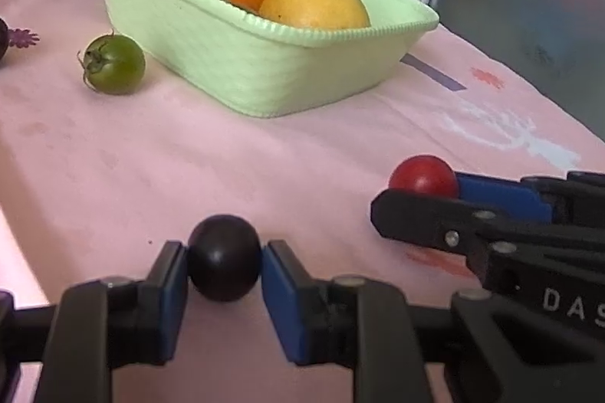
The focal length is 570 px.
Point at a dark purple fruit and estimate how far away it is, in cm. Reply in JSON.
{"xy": [223, 257], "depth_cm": 15.1}
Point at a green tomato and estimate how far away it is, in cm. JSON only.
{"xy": [113, 63], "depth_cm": 25.2}
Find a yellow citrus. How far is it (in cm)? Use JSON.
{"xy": [315, 0], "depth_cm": 29.6}
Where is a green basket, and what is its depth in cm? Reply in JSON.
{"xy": [296, 71], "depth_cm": 25.9}
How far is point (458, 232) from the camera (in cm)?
17.8
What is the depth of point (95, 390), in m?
0.068
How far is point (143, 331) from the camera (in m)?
0.101
